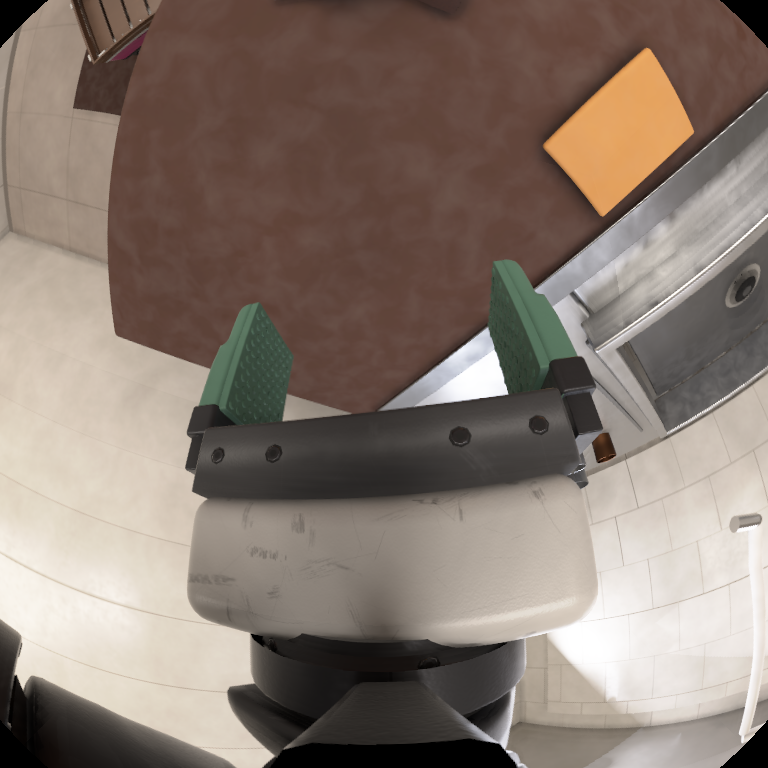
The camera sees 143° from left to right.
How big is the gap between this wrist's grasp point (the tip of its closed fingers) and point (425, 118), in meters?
0.27

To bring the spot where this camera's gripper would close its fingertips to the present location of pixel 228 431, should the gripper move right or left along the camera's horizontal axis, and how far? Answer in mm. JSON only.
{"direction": "left", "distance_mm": 40}

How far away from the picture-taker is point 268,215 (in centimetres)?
32.7

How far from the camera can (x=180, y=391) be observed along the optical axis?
45.17 inches

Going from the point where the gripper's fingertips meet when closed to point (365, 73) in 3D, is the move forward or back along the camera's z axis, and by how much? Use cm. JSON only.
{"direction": "forward", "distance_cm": 6.4}

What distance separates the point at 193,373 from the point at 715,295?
197.8cm

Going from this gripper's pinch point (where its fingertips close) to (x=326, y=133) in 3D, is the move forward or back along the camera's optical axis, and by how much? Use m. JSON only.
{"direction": "forward", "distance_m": 0.120}

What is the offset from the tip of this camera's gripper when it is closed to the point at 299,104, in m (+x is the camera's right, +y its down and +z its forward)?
(-0.085, -0.258, 0.088)

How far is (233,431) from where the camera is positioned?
0.07 meters

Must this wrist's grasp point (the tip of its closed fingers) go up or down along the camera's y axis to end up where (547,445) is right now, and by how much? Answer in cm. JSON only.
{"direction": "down", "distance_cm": 4.3}

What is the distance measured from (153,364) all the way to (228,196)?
118.5cm

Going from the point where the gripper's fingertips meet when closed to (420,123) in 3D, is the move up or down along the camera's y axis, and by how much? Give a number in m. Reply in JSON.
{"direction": "up", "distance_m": 0.244}

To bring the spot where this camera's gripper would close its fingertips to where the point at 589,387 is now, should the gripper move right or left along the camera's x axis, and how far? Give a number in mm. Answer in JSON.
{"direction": "right", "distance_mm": 56}

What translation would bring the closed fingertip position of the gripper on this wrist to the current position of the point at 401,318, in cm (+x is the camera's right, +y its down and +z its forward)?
(3.0, -7.5, 36.2)

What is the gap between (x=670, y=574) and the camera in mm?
860

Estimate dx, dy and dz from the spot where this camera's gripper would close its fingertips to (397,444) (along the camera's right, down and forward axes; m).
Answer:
(0.005, 0.043, -0.063)

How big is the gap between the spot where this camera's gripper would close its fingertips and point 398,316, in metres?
0.37

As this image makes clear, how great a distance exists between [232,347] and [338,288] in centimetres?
35.4

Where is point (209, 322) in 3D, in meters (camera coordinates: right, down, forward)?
(-0.305, -0.108, 0.472)

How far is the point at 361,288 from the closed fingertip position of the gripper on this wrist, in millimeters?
329
